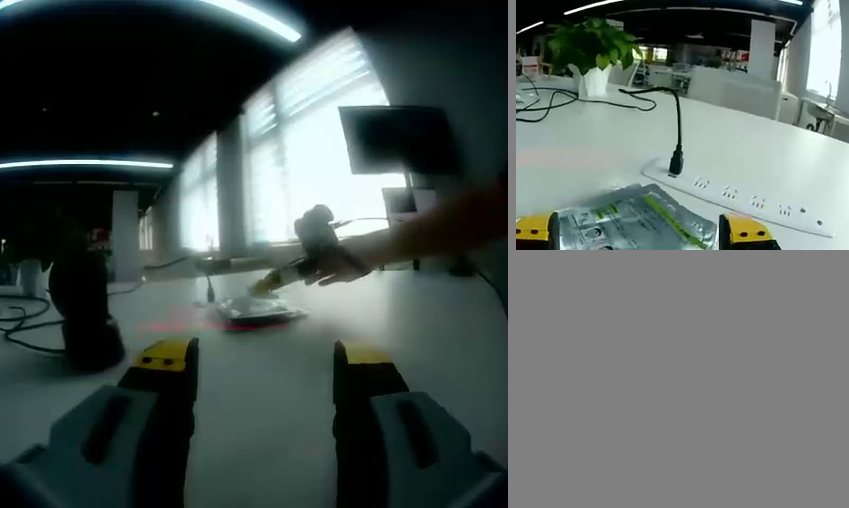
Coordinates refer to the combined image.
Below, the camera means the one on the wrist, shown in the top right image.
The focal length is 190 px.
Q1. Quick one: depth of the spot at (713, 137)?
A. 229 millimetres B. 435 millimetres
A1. B

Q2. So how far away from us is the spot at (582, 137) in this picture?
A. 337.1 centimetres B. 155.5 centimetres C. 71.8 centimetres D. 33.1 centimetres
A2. D

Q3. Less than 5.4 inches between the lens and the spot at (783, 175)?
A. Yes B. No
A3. B

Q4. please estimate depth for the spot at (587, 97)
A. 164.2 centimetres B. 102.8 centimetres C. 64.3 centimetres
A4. C

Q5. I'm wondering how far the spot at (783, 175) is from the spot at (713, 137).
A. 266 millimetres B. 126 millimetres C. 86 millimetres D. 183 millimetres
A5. D

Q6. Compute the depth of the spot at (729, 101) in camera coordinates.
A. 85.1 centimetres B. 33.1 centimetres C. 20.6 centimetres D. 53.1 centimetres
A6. A

